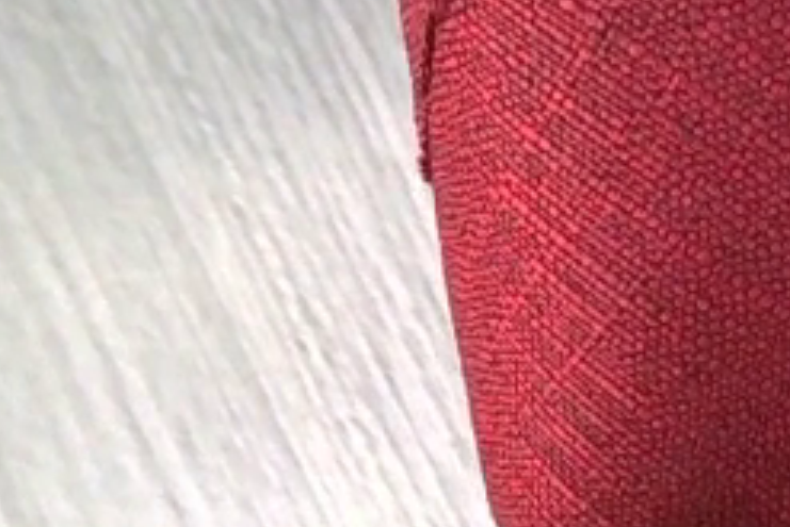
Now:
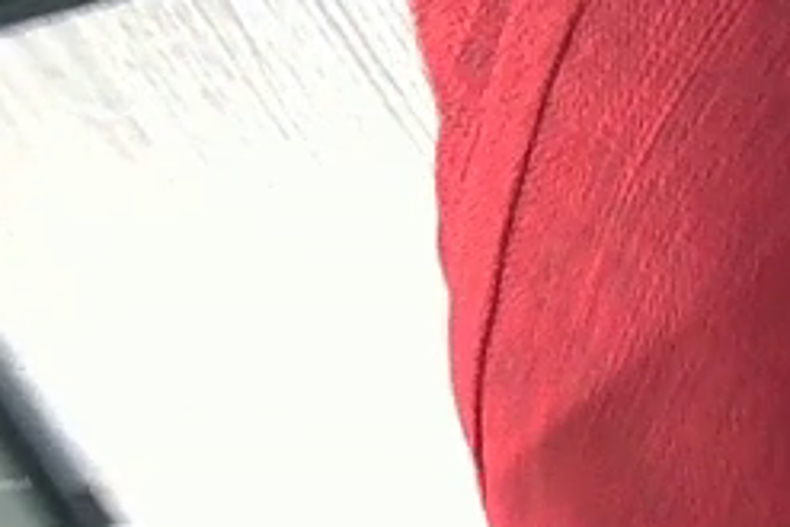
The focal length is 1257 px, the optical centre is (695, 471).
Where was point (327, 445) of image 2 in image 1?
[266, 481]
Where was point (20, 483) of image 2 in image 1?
out of view
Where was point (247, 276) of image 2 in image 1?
[210, 261]
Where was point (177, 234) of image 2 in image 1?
[114, 194]
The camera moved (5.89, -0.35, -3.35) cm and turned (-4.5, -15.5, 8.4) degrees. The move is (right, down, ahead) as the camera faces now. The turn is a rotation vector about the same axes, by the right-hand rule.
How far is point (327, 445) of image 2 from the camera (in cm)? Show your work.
Match in image 1: (266, 481)
Lens distortion: small
Without the rotation = (266, 481) rotated by (4.5, 15.5, -8.4) degrees = (619, 419)
Parallax in x = 619 - 327 = 292 px
Pixels from centre = 619 - 695 = -76 px
Depth = (focal length × move right - pixels from centre × move ahead) / parallax = (1257 × 5.89 - (-76) × (-3.35)) / 292 = (7403.73 - 254.6) / 292 = 7149.13 / 292 = 24.5 cm
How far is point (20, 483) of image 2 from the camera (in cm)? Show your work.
Match in image 1: out of view, so can't triangulate
Estimated depth ≈ 33.7 cm
